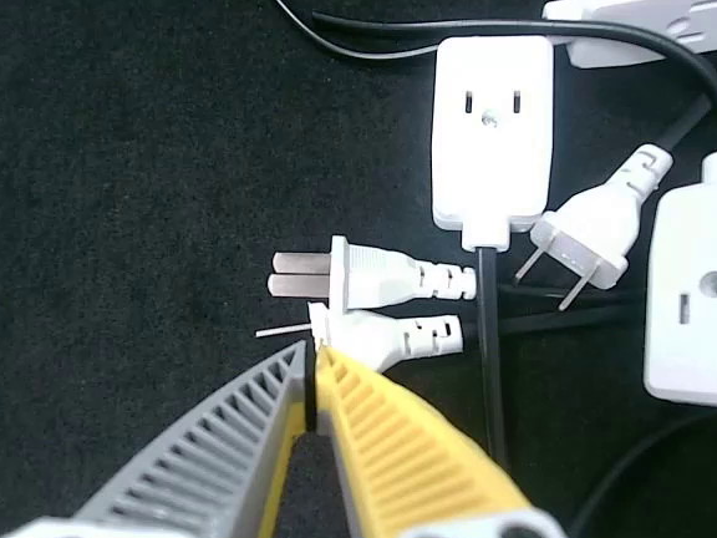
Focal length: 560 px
greater camera distance (the two-prong plug at (x=384, y=340), pixel (x=296, y=216)) - Pixel (x=296, y=216).
direct distance pixel (x=242, y=99)–the two-prong plug at (x=384, y=340) - 9.1 cm.
pixel (x=242, y=99) z distance from camera - 17.5 cm.
pixel (x=520, y=202)-to-pixel (x=684, y=74) depth gap - 2.5 cm.
